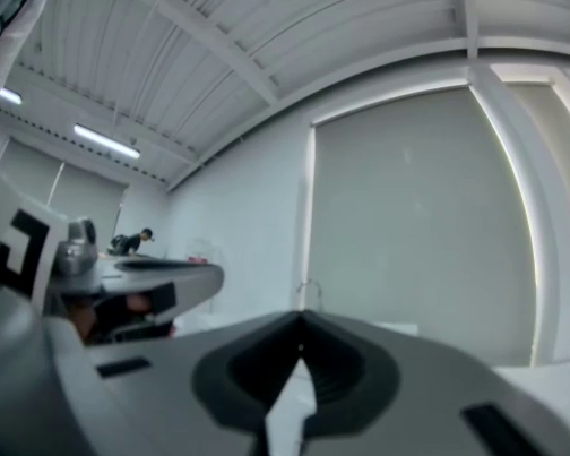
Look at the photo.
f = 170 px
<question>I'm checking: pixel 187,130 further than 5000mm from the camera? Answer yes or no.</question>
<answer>No</answer>
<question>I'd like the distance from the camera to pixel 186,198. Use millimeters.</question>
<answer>The depth is 3065mm.</answer>
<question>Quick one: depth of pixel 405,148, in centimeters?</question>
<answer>100.2cm.</answer>
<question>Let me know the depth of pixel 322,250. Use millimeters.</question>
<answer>Approximately 1238mm.</answer>
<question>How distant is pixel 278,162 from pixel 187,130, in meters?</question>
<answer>roughly 1.801m</answer>
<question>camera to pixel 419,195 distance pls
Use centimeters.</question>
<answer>Maybe 89.1cm.</answer>
